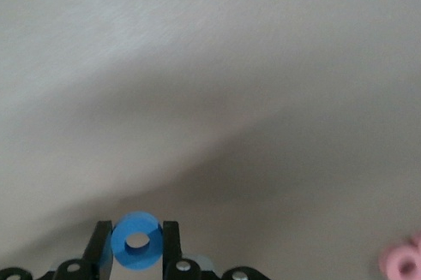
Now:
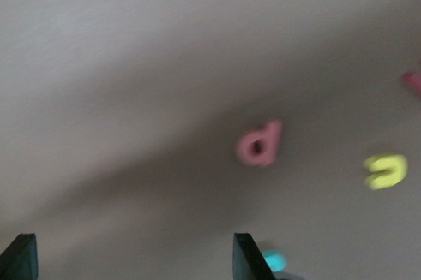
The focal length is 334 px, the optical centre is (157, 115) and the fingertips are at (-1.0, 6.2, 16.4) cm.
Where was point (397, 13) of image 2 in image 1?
out of view
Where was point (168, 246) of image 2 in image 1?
out of view
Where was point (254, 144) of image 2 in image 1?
[404, 261]
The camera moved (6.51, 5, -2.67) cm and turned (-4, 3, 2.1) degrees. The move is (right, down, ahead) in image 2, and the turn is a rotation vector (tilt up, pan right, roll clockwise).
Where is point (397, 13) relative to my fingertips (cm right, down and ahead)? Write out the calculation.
Match in image 1: out of view, so can't triangulate
Depth ≈ 23.0 cm
Right of the camera ≈ 16.8 cm
Down from the camera ≈ -7.1 cm
Offset = (right, down, depth) − fingertips = (16.8, -7.1, 23.0) − (-1.0, 6.2, 16.4) = (17.8, -13.3, 6.6) cm
Between the fingers? no
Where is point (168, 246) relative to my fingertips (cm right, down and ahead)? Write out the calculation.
Match in image 1: out of view, so can't triangulate
Depth ≈ 25.5 cm
Right of the camera = (x − centre x) × depth ÷ focal length = (168 − 157) × 25.5 ÷ 334 = 0.8 cm
Down from the camera = (y − centre y) × depth ÷ focal length = (246 − 115) × 25.5 ÷ 334 = 10.0 cm
Offset = (right, down, depth) − fingertips = (0.8, 10.0, 25.5) − (-1.0, 6.2, 16.4) = (1.8, 3.8, 9.1) cm
Between the fingers? no
